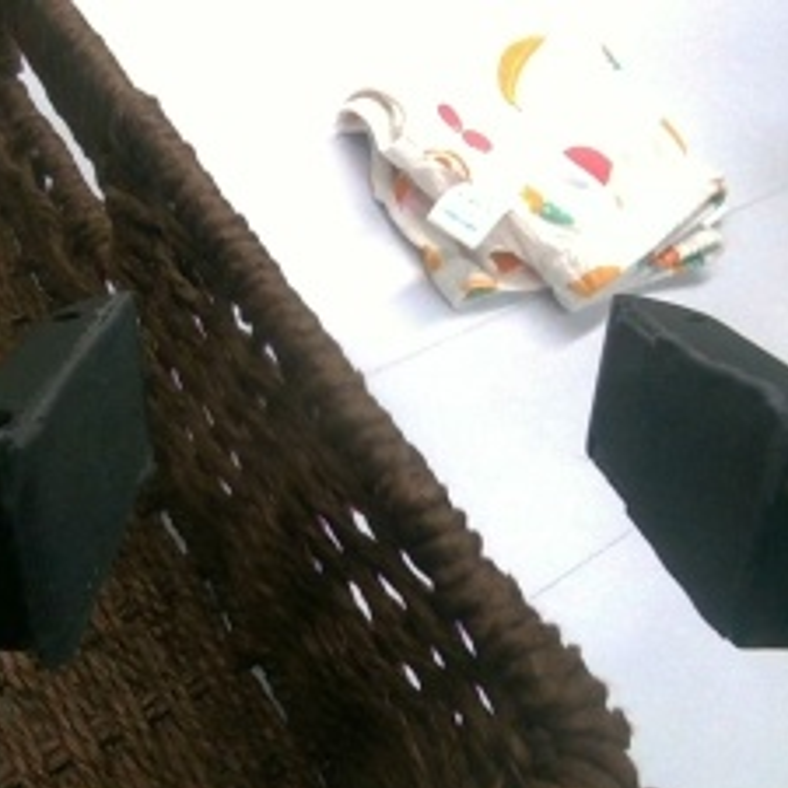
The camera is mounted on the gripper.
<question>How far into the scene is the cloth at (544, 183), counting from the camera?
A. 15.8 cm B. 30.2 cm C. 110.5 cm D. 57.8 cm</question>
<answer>B.</answer>
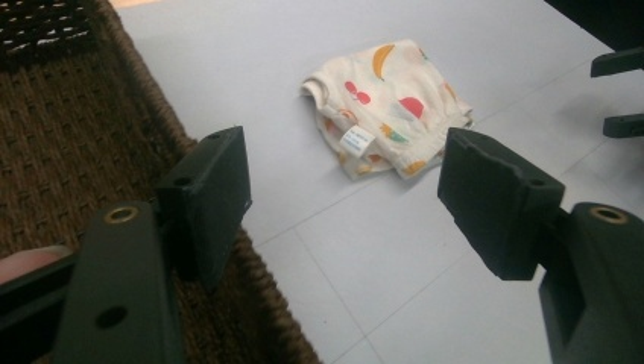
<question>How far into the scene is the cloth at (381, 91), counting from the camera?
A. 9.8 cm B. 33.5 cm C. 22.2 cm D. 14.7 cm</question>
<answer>B.</answer>
